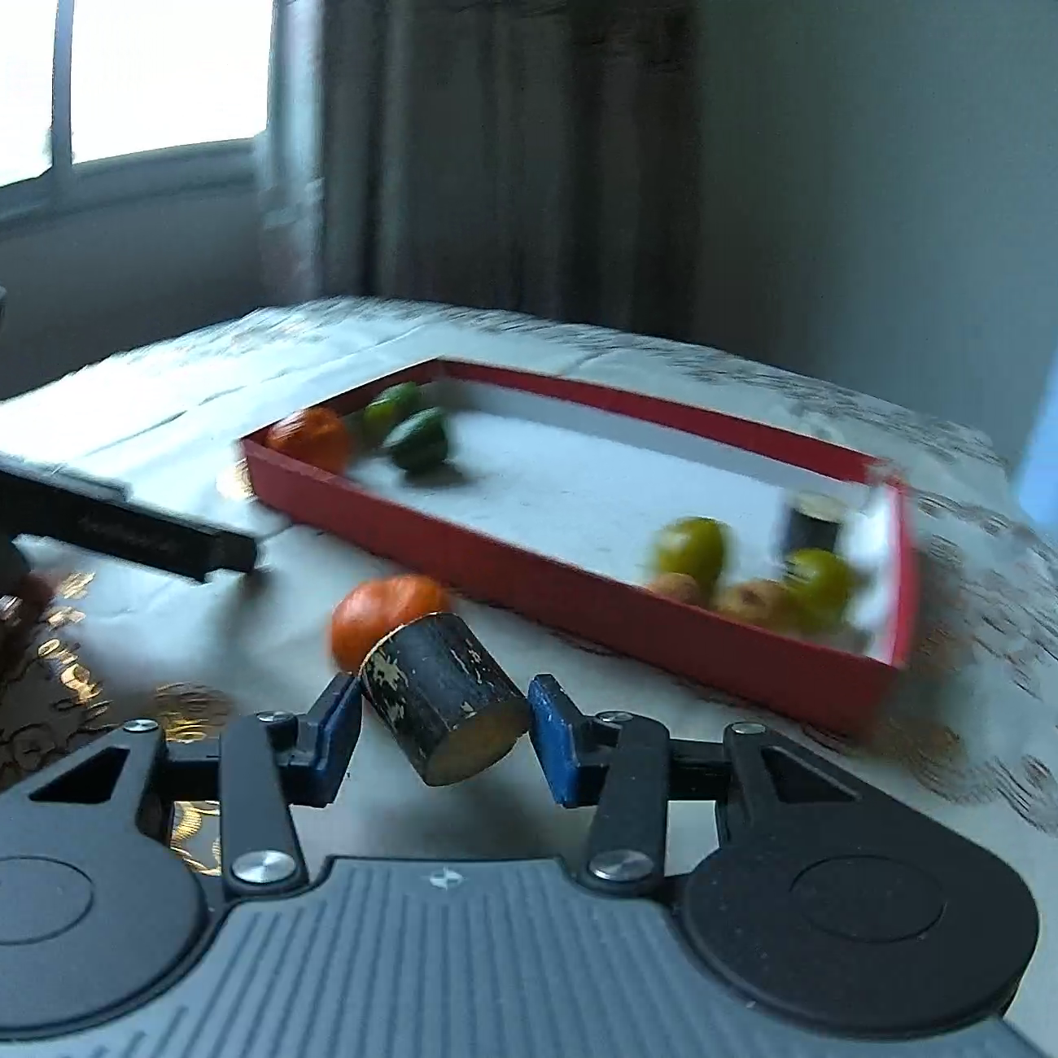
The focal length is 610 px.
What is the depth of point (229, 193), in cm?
88.1
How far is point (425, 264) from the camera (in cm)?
90.6
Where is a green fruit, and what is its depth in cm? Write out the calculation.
Position in the image: (415, 446)
Endpoints: (389, 456), (447, 430)
Size in the image = √((447 - 389)² + (456 - 430)²) = 64 px
Physical size ≈ 3.4 cm
Depth = focal length · physical size / size in the image = 610 · 3.4 / 64 = 32.4 cm
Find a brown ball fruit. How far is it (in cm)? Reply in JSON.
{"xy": [758, 604], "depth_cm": 19.7}
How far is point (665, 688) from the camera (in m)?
0.20
